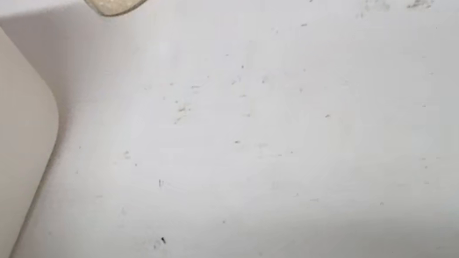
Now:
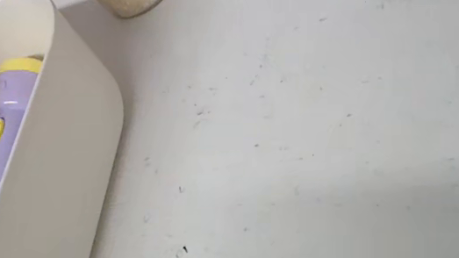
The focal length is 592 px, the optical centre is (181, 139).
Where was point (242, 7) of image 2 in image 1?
[226, 10]
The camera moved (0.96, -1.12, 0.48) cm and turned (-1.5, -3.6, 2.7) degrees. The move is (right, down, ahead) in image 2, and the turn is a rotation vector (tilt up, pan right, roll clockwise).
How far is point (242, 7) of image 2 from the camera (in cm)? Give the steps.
Match in image 1: (226, 10)
Lens distortion: small, but non-square pixels can throw off triangulation
Depth: about 34.6 cm
